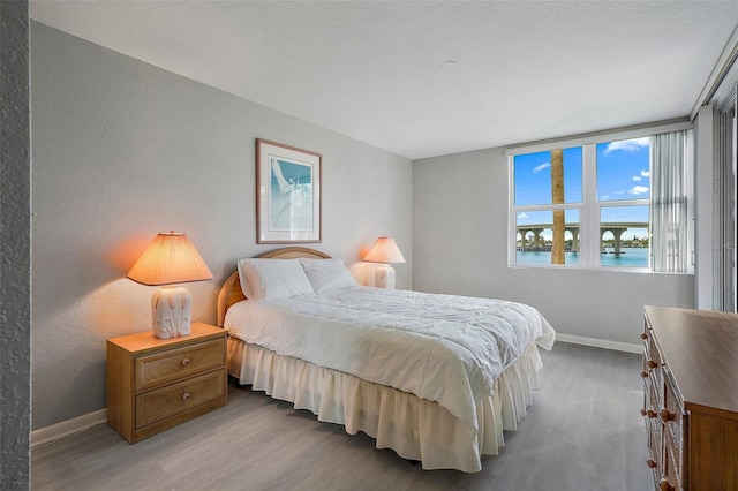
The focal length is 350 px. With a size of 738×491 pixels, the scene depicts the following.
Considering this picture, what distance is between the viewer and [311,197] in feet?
12.4

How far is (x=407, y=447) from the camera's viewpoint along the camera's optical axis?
185 centimetres

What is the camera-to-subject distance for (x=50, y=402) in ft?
6.90

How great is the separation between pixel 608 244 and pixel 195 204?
171 inches

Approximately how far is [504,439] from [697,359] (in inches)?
50.1

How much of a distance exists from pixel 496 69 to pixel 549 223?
2490 millimetres

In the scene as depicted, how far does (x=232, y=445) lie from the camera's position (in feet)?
6.68

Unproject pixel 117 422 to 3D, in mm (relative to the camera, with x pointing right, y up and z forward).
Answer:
(-1571, -1103, 2162)

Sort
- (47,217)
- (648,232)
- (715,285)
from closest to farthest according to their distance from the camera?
(47,217)
(715,285)
(648,232)

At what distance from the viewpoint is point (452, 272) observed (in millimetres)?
5023

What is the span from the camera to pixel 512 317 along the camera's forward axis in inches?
94.0

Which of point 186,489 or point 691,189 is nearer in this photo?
point 186,489

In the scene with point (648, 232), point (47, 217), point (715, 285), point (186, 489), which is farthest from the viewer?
point (648, 232)

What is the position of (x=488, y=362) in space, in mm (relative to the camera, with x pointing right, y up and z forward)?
(637, -625, 1853)

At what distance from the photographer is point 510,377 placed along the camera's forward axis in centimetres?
223

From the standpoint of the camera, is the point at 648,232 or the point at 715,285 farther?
the point at 648,232

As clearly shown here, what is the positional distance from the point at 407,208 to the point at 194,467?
422 centimetres

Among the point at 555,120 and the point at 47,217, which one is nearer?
the point at 47,217

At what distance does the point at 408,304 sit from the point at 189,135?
221 centimetres

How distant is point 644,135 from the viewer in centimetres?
369

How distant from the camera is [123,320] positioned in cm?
242

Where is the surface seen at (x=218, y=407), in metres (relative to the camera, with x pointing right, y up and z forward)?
(-1.07, -1.16, 2.48)

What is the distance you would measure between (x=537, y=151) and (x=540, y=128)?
1.72 ft
